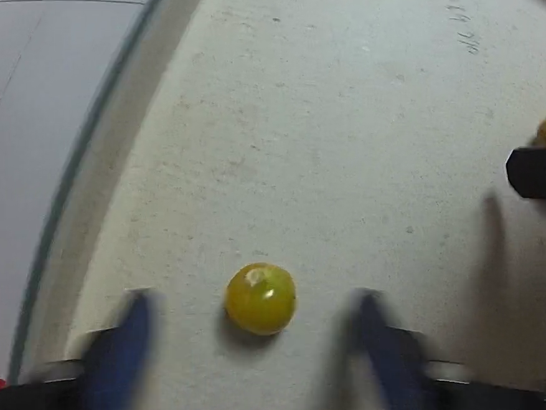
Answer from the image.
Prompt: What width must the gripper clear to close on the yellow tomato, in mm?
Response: 22 millimetres

